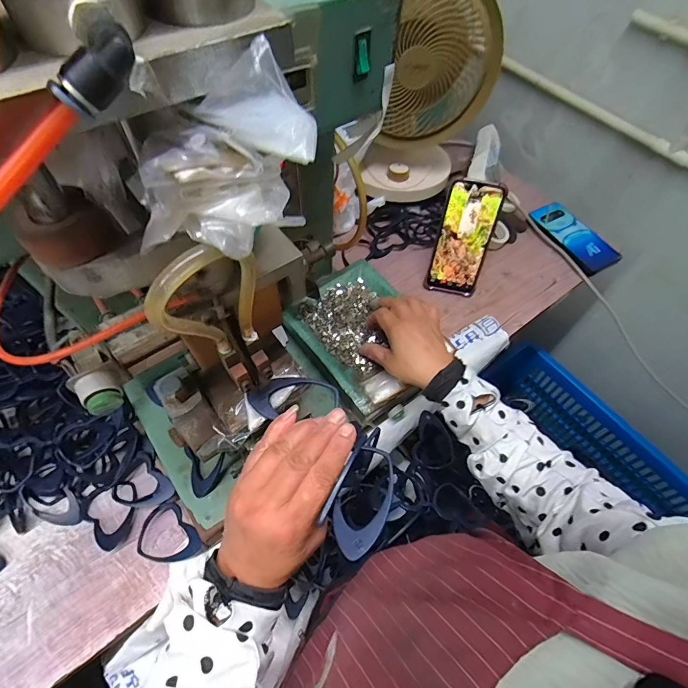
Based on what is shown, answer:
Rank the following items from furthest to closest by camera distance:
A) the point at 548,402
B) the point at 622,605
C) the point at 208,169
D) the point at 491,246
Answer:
the point at 548,402 > the point at 491,246 > the point at 622,605 > the point at 208,169

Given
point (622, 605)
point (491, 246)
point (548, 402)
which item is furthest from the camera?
point (548, 402)

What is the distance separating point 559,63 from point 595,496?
908 millimetres

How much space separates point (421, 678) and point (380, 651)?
1.26 inches

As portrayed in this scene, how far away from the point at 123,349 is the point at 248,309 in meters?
0.077

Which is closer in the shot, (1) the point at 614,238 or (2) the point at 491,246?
(2) the point at 491,246

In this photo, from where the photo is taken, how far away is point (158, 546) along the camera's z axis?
0.419 metres

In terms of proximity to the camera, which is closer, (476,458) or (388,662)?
(388,662)

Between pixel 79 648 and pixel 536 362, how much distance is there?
3.254 feet

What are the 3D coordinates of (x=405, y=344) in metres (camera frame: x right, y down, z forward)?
(0.069, 0.000, 0.425)

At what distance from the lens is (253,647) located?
0.833 ft

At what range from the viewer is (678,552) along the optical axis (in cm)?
24.0

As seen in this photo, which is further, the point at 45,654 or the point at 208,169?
the point at 45,654

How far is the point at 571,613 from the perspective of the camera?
0.225 meters

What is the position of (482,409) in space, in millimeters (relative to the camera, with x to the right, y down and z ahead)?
(143, 68, 392)

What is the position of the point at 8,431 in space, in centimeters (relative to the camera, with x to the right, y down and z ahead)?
(-38.6, 10.1, 43.6)

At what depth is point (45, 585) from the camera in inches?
15.70

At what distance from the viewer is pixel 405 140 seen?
636 mm

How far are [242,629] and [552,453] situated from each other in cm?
31.4

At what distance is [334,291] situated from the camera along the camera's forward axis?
0.513 metres

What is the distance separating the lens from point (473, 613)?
0.806 ft

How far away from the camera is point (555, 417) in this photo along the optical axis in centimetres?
101.2

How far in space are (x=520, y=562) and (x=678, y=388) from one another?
1044 mm
